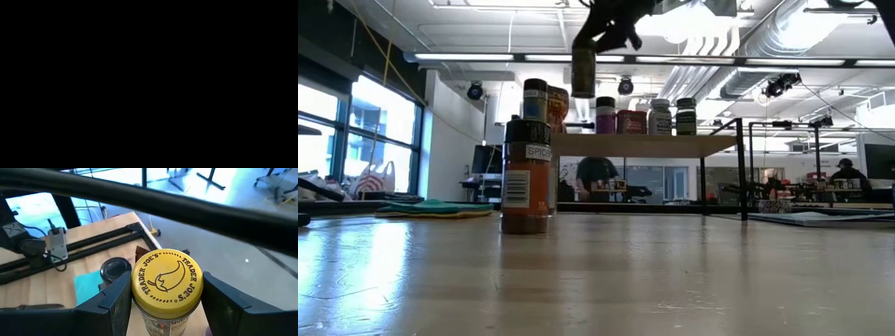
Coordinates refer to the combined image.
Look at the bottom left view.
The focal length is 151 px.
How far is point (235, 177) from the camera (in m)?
2.950
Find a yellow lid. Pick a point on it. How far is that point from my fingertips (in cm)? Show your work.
Where the fingertips would meet: at (165, 278), depth ~ 10.9 cm
Yellow lid: at (167, 280), depth ~ 9.4 cm
Ahead = object depth - fingertip depth = 9.4 - 10.9 = -1.5 cm
Right of the fingertips ~ -0.1 cm
Down from the fingertips ~ -0.1 cm
Total distance = sqrt(ahead**2 + right**2 + down**2) = sqrt((-1.5)**2 + (-0.1)**2 + (-0.1)**2) = 1.5 cm
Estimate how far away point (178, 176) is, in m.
3.002
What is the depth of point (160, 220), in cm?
205.7
